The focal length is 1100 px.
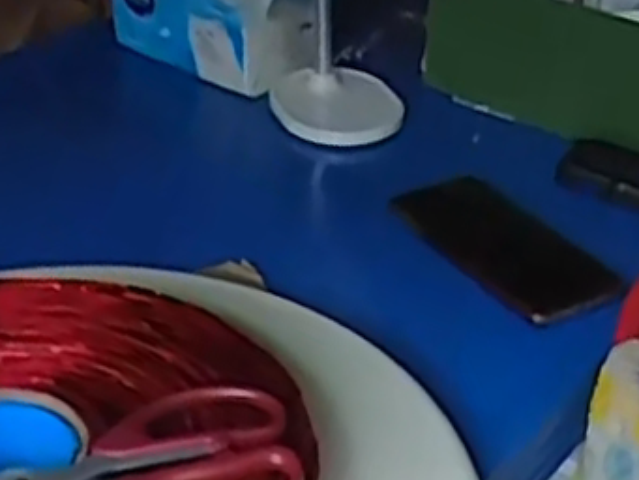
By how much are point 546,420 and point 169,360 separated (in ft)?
0.79

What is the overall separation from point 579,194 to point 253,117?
0.954 ft

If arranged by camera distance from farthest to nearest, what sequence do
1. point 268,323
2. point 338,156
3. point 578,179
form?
point 338,156
point 578,179
point 268,323

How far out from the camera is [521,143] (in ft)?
2.77

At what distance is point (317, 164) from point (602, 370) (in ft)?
1.17

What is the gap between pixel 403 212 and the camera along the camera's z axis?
0.77m

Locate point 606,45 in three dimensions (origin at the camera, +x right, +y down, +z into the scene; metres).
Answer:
(0.223, -0.151, 0.846)

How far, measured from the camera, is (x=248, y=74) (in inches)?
36.62

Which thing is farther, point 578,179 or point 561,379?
point 578,179

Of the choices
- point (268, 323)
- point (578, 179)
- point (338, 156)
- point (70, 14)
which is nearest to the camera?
point (268, 323)

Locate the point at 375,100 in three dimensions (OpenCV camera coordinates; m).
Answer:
(0.047, -0.116, 0.922)

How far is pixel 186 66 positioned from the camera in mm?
987

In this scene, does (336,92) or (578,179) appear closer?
(578,179)

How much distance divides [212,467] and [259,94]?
0.53 metres

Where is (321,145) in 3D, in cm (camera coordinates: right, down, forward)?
(0.2, -7.3, 86.6)

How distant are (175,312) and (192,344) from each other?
26 millimetres

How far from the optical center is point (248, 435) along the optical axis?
467 millimetres

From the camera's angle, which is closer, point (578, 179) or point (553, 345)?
point (553, 345)

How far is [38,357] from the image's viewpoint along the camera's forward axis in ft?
1.75

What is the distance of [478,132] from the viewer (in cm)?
87.9

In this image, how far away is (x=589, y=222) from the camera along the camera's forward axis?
0.80 metres

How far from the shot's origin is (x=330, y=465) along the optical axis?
0.53 m
